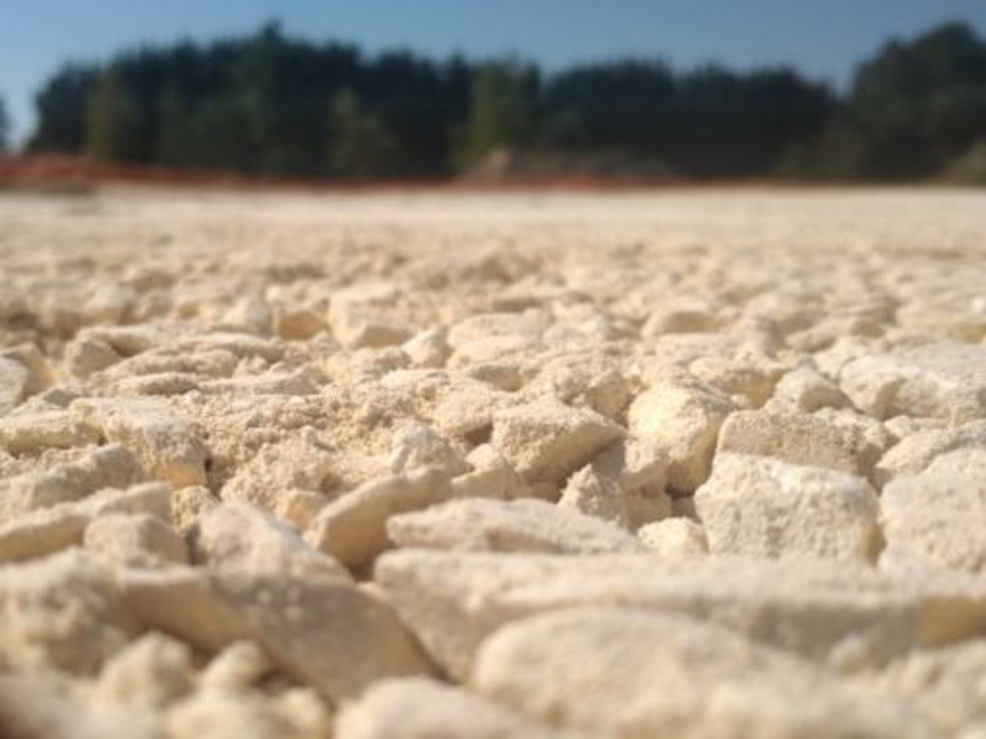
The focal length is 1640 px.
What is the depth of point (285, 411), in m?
0.424
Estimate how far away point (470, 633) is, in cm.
30.4
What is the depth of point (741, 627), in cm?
29.3
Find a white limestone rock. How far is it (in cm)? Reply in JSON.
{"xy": [507, 529], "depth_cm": 33.2}
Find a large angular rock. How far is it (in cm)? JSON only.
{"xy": [281, 623], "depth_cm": 30.6}
